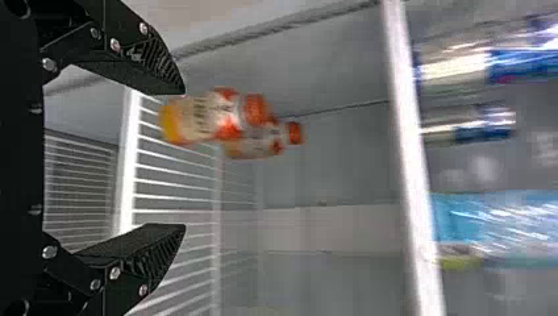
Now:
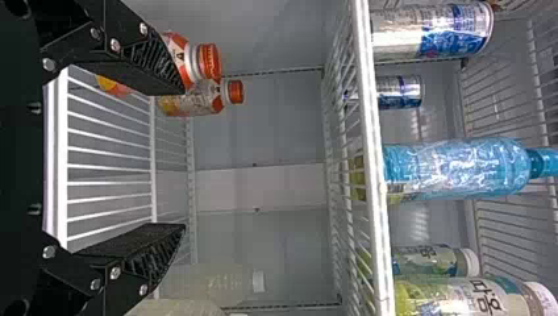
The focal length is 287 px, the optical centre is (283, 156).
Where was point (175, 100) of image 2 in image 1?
[238, 145]
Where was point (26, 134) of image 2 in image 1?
on the gripper
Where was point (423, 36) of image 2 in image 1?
[488, 60]
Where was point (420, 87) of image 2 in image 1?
[511, 115]
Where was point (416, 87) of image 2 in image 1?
[503, 115]
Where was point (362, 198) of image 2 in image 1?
hidden
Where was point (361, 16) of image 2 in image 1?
[396, 51]
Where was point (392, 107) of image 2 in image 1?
[475, 140]
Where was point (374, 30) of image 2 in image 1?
[421, 63]
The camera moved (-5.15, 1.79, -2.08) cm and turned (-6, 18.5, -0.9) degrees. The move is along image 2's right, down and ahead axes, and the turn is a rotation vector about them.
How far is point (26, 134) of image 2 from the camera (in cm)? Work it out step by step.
In image 1: it moves with the camera, so can't triangulate
Estimated depth ≈ 8.1 cm
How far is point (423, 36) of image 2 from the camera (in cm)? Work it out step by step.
In image 1: (488, 60)
Lens distortion: small
Without the rotation = (488, 60) rotated by (6, -18.5, 0.9) degrees = (377, 45)
Disparity in x = 377 − 423 = -46 px
Pixels from centre = 377 − 283 = 94 px
Depth = (focal length × move right − pixels from centre × move ahead) ÷ disparity = (287 × (-5.15) − 94 × (-2.08)) ÷ (-46) = (-1478.05 − (-195.52)) ÷ (-46) = -1282.53 ÷ (-46) = 27.9 cm
